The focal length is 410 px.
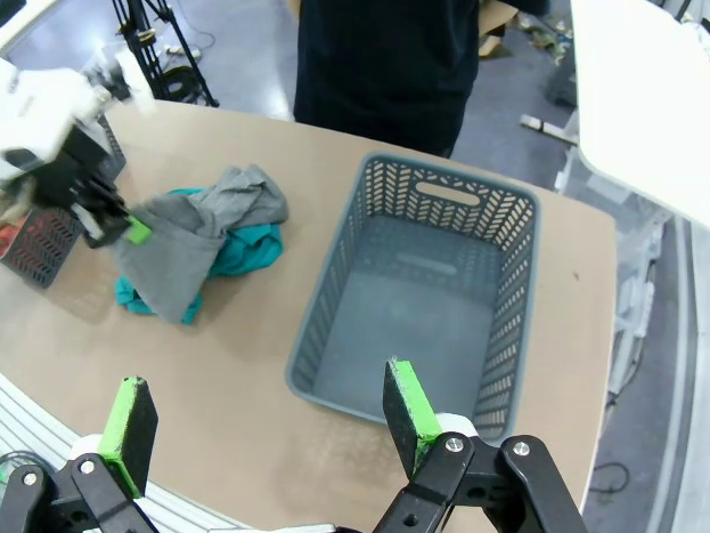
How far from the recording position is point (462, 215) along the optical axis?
53.1cm

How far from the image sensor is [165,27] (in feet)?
7.472

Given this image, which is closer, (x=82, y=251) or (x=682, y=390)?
(x=82, y=251)

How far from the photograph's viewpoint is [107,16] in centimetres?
246.0

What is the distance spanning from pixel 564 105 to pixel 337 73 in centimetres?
183.0

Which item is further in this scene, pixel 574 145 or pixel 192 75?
pixel 192 75

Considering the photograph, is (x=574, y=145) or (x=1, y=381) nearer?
(x=1, y=381)

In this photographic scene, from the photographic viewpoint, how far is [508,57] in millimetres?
2105

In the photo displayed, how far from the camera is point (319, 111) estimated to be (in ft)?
2.397

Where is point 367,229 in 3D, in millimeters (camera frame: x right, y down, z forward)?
(17, -51, 573)

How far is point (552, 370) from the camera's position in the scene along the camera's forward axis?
48.3 centimetres

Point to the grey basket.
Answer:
(335,280)

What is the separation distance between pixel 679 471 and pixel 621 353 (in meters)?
0.577

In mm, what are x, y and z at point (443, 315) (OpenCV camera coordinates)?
(113, 62, 517)

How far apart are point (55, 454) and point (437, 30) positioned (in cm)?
83.2

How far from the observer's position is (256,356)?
502 millimetres

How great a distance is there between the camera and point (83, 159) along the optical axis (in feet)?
0.963

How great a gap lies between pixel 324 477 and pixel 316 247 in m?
0.302
